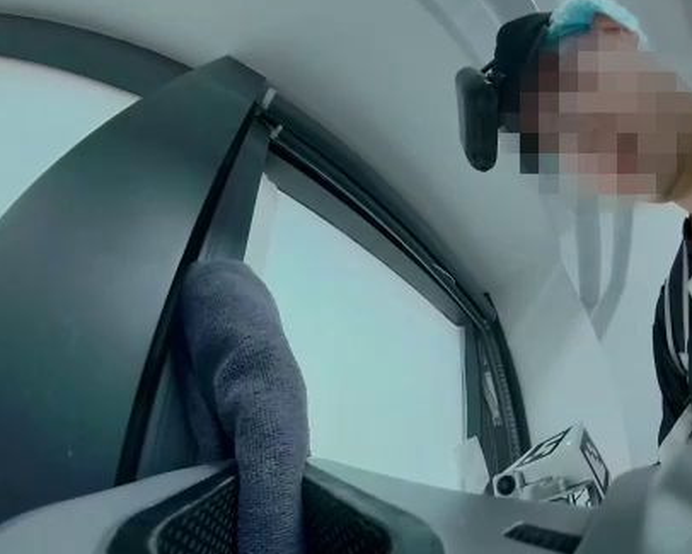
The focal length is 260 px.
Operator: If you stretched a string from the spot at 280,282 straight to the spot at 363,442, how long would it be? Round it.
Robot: The distance is about 28 cm.
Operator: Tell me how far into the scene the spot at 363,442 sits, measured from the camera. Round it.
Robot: Approximately 36 cm.
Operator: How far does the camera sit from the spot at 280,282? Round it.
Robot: I'd estimate 35 cm.
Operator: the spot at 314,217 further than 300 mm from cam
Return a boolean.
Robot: True
